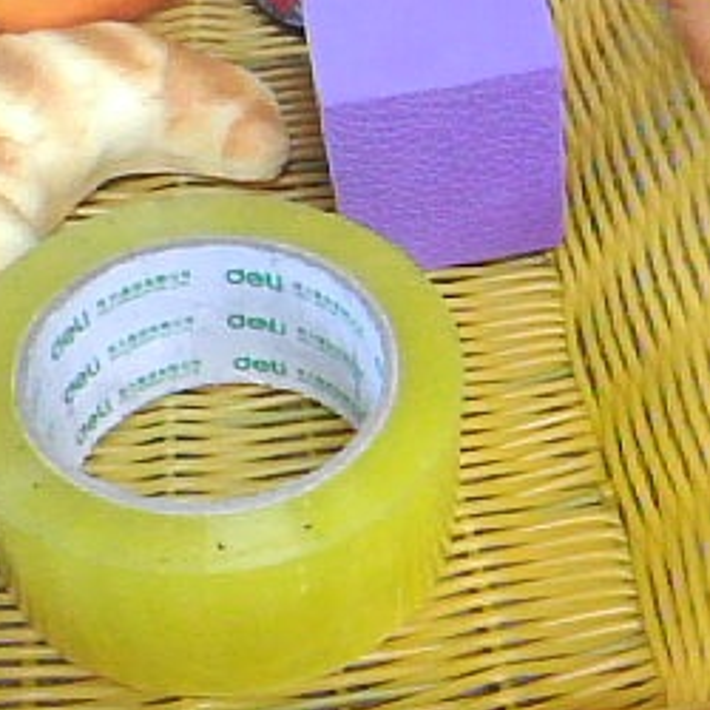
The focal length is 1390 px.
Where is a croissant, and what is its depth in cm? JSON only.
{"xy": [35, 117], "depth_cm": 36.3}
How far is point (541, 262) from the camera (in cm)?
38.9
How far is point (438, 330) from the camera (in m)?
0.307
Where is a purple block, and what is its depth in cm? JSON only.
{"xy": [433, 41], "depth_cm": 34.2}
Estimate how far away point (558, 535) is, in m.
0.333
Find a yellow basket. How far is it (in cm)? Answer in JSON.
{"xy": [685, 580], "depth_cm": 31.0}
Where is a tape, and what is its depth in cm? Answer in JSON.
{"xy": [183, 291], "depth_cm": 33.1}
